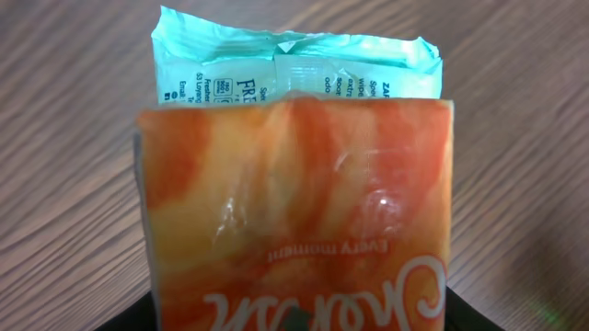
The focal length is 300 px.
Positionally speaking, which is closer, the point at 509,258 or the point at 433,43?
the point at 433,43

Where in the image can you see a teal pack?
(294, 68)

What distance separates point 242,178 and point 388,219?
0.028 m

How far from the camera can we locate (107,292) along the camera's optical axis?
7.68 inches

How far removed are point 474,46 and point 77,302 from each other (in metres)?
0.319

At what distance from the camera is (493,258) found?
233 mm

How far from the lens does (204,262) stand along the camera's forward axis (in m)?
0.054

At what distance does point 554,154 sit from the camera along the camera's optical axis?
22.7 centimetres

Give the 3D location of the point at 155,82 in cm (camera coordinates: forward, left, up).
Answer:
(18.1, 8.5, 5.1)

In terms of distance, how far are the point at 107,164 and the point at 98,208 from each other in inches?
1.14

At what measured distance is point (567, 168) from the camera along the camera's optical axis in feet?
0.757

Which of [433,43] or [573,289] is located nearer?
[433,43]

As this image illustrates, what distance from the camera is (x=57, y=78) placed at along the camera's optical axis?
6.82 inches

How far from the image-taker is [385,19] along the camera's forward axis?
195mm

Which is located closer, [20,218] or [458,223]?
[20,218]

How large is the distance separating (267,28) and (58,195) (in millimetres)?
165

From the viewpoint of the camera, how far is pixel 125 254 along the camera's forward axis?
0.193 metres

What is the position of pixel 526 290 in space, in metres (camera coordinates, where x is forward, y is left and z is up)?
(0.242, -0.189, -0.101)

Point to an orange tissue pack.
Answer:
[294,202]
